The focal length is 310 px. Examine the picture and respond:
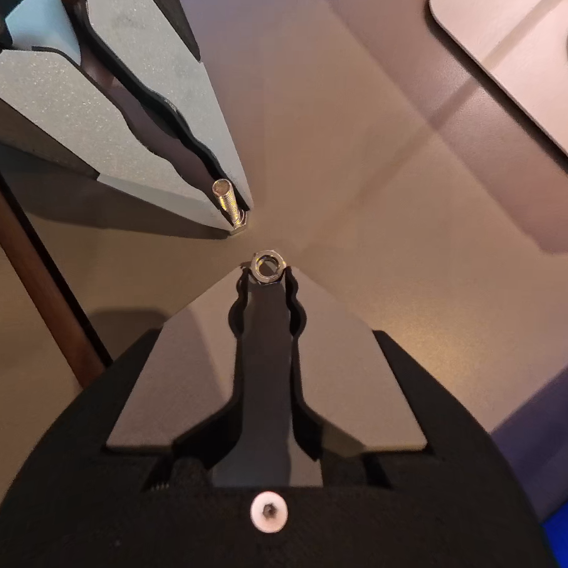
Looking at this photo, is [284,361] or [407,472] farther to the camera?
[284,361]

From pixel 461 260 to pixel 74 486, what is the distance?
0.616 feet

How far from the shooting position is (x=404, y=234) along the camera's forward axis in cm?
17.8

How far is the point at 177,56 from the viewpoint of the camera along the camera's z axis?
4.92 inches

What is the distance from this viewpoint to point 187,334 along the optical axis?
0.296 feet

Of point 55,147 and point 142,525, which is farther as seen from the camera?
point 55,147

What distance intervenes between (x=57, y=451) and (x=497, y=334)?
0.19 m

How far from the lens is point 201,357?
8.2 cm

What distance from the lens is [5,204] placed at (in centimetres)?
17.8

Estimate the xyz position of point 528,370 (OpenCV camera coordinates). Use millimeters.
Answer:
(123, 45, 162)

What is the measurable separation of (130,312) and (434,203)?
0.590ft

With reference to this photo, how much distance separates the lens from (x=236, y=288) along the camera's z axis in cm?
11.4

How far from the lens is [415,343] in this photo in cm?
16.5

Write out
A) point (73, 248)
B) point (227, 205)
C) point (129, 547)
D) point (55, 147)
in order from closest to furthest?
point (129, 547) → point (55, 147) → point (227, 205) → point (73, 248)

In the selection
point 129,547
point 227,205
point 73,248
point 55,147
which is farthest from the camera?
point 73,248

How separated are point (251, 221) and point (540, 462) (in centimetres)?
18.9

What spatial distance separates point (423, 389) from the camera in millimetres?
77

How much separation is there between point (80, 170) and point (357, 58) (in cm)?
17.9

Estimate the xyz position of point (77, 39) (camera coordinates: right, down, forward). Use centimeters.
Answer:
(-8.6, -10.0, 12.9)

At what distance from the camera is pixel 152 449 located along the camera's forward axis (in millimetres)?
60

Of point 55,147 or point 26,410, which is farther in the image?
point 26,410

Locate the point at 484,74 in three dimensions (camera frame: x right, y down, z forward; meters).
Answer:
(0.120, -0.125, 0.202)

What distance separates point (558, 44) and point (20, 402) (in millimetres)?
368
